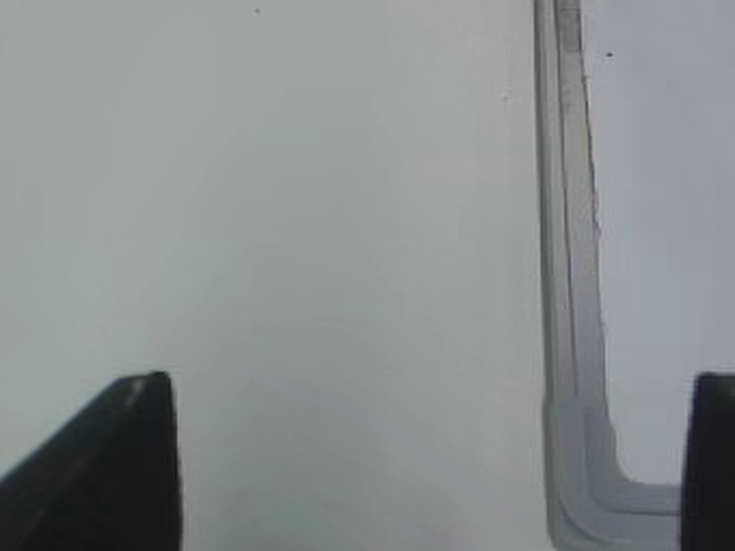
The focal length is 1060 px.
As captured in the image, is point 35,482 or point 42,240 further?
point 42,240

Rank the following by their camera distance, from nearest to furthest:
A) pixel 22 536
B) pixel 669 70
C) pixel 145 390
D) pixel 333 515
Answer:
pixel 22 536, pixel 145 390, pixel 333 515, pixel 669 70

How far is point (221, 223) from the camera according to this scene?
1.329ft

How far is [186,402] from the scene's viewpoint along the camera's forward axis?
1.204 ft

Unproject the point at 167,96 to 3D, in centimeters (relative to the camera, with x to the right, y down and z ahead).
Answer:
(-8.4, -7.5, 44.1)

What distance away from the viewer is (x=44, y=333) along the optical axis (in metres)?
0.38

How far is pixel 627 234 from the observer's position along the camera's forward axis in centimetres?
39.1

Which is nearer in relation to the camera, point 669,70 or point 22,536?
point 22,536

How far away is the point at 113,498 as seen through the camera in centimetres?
10.1

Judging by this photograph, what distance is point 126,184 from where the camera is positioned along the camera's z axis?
417 millimetres

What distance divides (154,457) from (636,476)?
0.844 ft

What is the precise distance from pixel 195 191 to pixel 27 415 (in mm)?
104

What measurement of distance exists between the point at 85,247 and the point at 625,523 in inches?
8.47

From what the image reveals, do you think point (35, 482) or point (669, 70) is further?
point (669, 70)

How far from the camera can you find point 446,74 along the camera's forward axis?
441mm

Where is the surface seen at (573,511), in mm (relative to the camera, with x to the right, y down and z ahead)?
(63, 72, 335)

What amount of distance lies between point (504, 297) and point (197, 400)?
0.11 metres

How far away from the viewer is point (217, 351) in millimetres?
377

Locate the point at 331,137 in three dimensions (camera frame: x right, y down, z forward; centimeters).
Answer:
(-1.4, -5.6, 42.5)

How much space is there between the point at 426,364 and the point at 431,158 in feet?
0.29

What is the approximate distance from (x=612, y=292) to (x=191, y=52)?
20.6 cm

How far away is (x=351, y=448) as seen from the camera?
1.167ft

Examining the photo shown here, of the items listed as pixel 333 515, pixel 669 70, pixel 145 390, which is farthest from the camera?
pixel 669 70
